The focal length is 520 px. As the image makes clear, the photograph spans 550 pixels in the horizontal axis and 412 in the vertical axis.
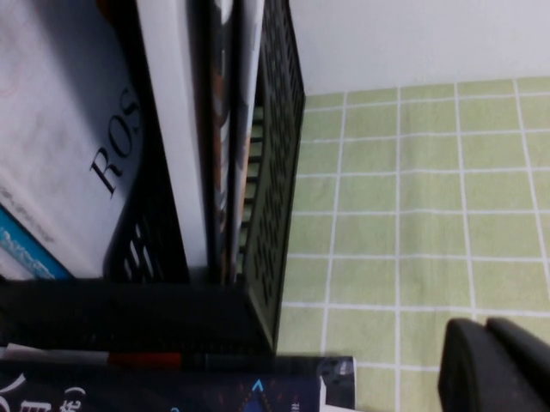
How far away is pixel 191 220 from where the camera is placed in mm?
285

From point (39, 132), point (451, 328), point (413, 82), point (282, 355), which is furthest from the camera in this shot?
point (413, 82)

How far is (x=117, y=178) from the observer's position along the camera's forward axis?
31.9 cm

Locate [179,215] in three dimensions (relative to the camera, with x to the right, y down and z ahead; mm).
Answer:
(-48, 2, 282)

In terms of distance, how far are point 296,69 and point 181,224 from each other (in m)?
0.228

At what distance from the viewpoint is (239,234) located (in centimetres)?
30.0

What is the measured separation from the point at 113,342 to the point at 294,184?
18.7 cm

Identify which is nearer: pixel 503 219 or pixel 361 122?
pixel 503 219

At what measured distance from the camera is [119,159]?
0.322 metres

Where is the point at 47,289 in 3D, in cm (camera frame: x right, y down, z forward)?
(-12.5, 4.4, 29.7)

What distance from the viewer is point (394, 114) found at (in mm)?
461

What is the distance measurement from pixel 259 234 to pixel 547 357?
0.223m

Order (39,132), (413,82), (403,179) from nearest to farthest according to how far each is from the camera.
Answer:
(39,132) → (403,179) → (413,82)

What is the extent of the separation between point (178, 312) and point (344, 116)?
0.839 feet

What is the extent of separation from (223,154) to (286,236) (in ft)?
0.524

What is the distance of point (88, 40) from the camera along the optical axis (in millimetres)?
290

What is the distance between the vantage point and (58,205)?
0.264m

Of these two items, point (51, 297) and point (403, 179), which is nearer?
point (51, 297)

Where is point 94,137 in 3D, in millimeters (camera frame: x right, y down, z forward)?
(-98, -42, 296)

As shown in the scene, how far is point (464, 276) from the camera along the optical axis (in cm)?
35.7

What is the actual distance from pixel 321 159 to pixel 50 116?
0.244 metres

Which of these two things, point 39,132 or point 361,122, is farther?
point 361,122

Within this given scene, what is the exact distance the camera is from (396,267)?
372 mm
